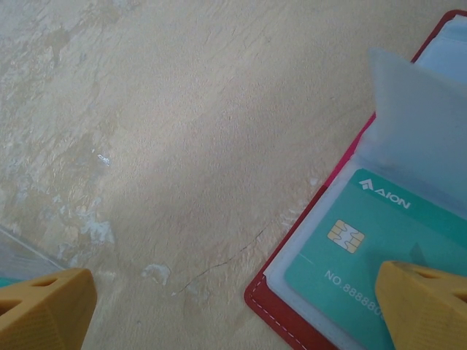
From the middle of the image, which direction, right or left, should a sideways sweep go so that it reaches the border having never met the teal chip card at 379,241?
left
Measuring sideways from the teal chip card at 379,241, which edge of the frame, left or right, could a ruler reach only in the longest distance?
left
